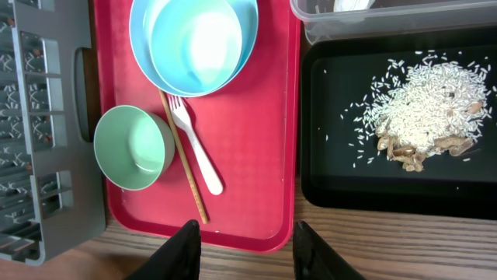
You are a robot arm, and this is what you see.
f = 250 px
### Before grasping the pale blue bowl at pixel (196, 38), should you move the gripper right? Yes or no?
No

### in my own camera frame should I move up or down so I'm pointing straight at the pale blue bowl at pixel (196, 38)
up

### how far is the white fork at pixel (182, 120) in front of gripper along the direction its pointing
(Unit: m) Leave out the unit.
0.267

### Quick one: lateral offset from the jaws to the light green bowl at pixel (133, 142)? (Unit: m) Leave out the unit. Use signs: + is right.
-0.177

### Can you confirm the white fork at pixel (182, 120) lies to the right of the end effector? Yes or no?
No

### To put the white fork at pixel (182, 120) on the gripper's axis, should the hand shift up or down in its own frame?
down

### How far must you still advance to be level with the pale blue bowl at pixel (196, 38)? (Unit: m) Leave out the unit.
0.294

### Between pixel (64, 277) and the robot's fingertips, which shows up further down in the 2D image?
Pixel (64, 277)

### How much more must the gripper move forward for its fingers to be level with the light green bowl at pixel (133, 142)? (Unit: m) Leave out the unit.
0.282

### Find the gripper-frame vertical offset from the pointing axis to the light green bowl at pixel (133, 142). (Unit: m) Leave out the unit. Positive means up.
-0.097

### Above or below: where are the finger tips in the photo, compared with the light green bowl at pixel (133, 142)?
Below

